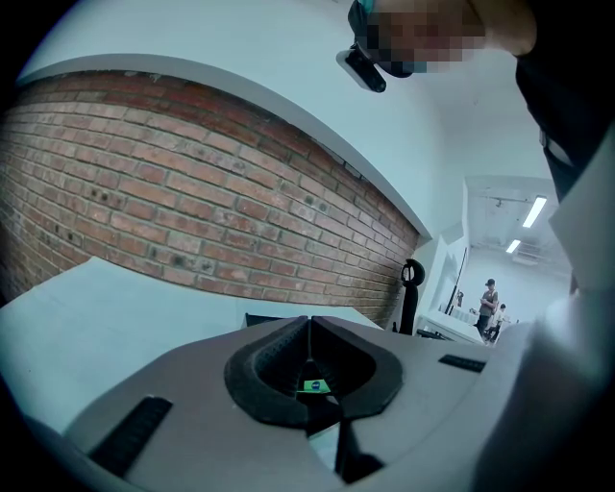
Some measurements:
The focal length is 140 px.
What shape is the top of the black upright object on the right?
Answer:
Round, like a ring
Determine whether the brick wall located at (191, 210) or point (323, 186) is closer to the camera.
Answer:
the brick wall located at (191, 210)
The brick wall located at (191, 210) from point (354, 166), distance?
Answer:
63.5 cm
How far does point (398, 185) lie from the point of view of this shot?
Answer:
61.9 cm
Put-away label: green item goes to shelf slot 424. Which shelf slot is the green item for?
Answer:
Slot 424
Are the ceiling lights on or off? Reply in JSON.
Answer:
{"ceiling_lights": "on"}
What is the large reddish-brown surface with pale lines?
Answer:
It is a brick wall.
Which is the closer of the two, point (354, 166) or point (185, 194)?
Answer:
point (185, 194)
